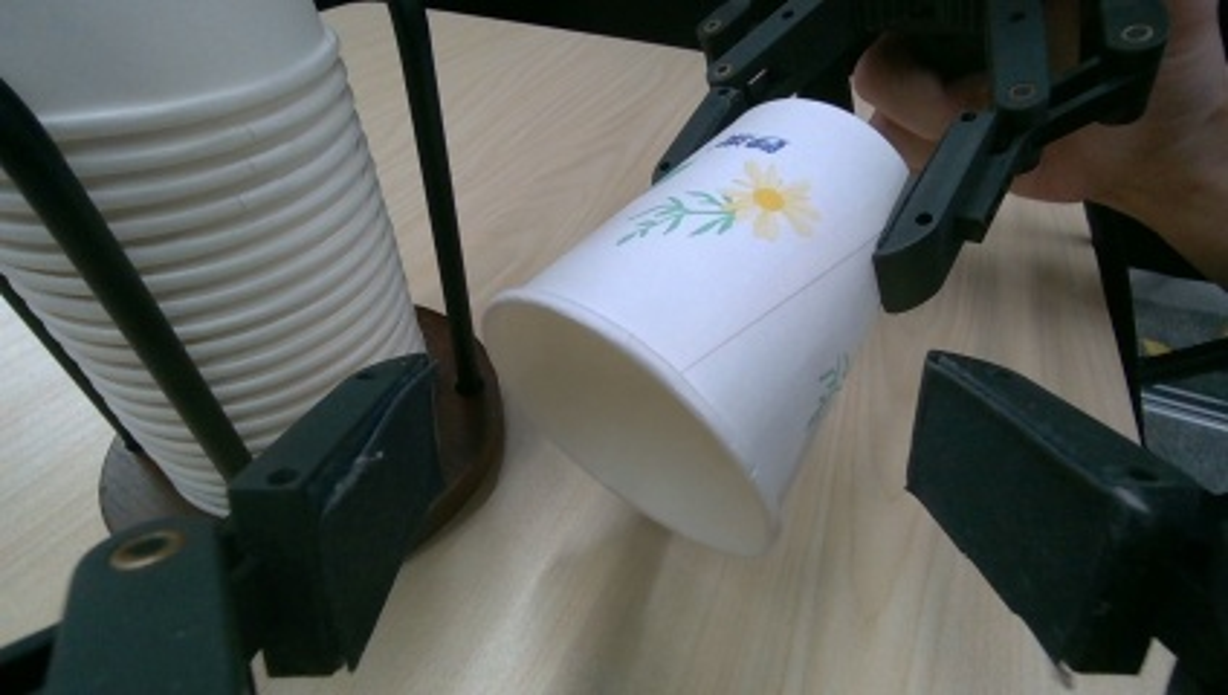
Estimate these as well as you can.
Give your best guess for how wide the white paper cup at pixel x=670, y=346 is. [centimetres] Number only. 5.4
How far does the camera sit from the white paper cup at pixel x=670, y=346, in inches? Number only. 3.7
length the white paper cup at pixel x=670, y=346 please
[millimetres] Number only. 90
